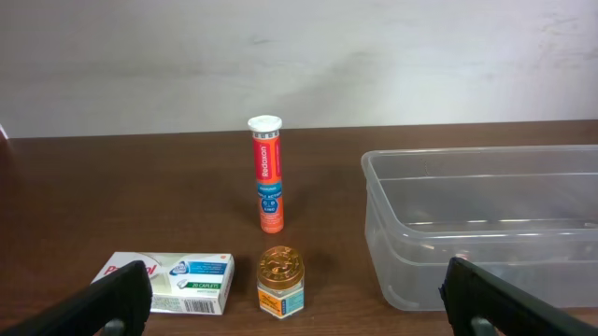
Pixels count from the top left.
Q1. Shift needed to aim at the white Panadol box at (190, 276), excluding any forward motion (m)? Reply in plain English.
A1. Relative to where the gripper currently aims, the white Panadol box lies 0.096 meters left and 0.131 meters down.

Q2. The white Panadol box: how far in front of the fingers, along the direction the hand points (m)? Reply in plain English.
A2. Measured along the approach axis, the fingertips are short of the white Panadol box by 0.126 meters.

Q3. Distance, please: fingertips to the gold embossed lid. [m] Reply in plain English.
A3. The distance from the fingertips to the gold embossed lid is 0.159 meters.

Q4. Which way should the end effector shift to line up with the container at (264, 124), left or right? Reply in plain English.
A4. To reach the container at (264, 124), the hand has to go left.

Q5. Project the fingertip-to-container at (264, 124) vector onto the approach axis: how long is it (m)? Reply in plain English.
A5. Moving straight along its axis, the tool tip reaches the level of the container at (264, 124) after 0.208 meters.

